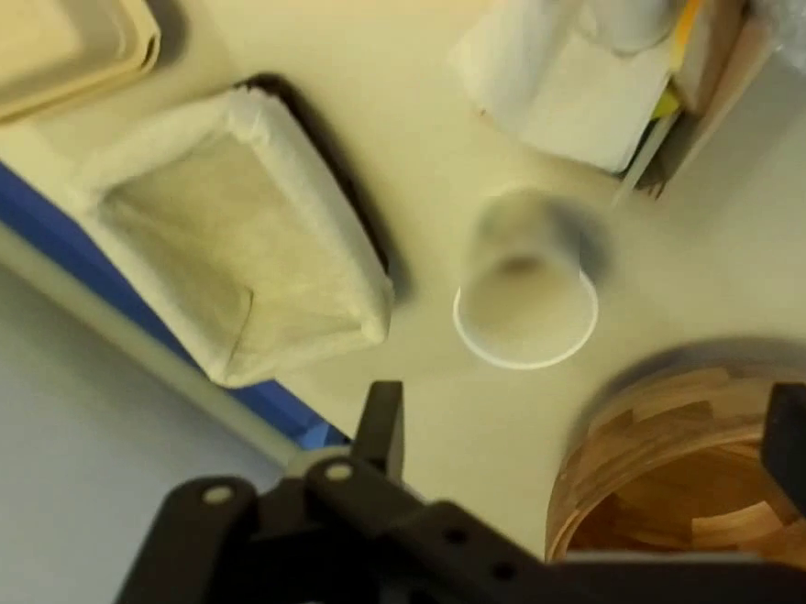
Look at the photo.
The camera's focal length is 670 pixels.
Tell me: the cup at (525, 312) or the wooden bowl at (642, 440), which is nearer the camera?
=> the wooden bowl
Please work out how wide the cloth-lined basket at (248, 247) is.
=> 14.8 centimetres
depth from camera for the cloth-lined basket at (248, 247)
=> 50.7 centimetres
